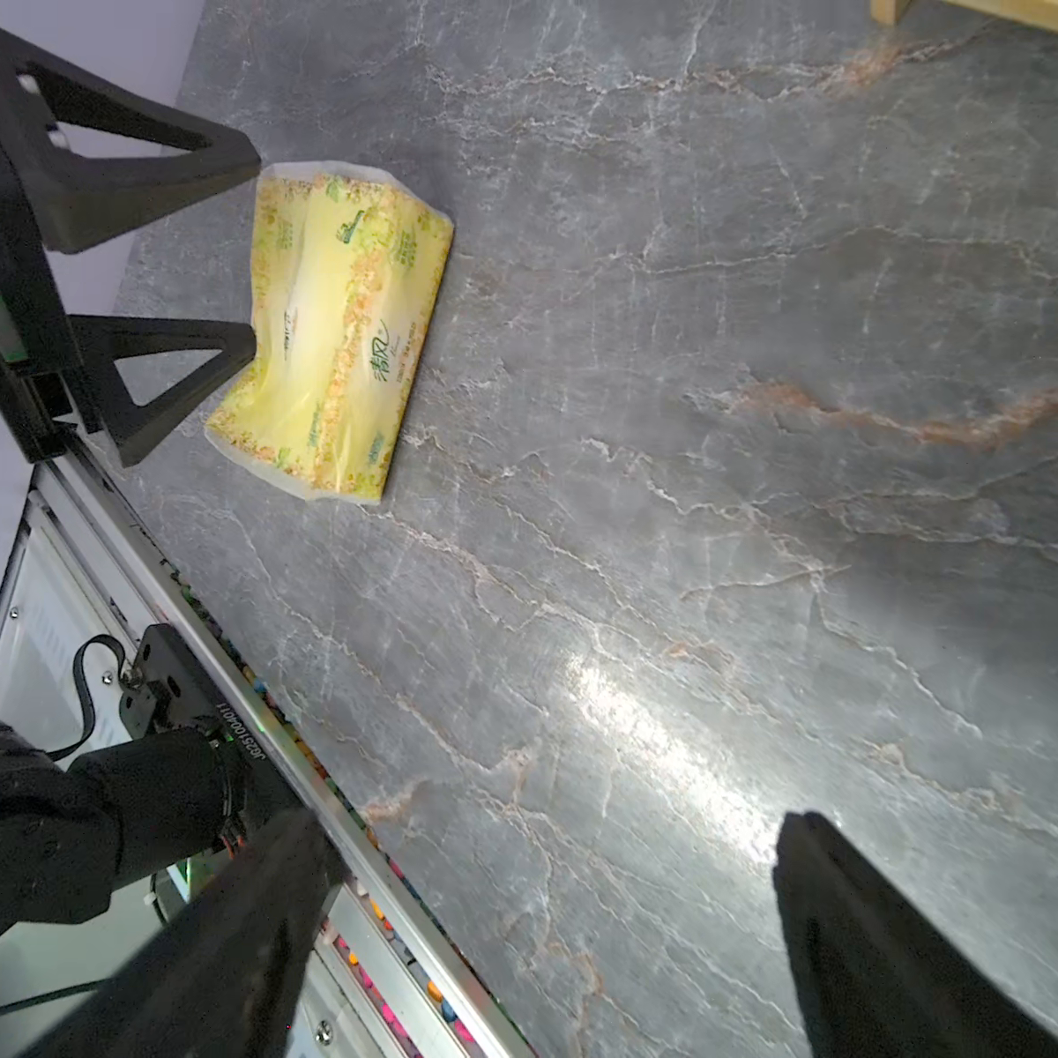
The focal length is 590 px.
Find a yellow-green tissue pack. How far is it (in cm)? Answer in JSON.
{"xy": [353, 244], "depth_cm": 24.4}
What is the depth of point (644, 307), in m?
0.217
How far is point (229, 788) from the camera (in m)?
0.307
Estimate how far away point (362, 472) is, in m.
0.266
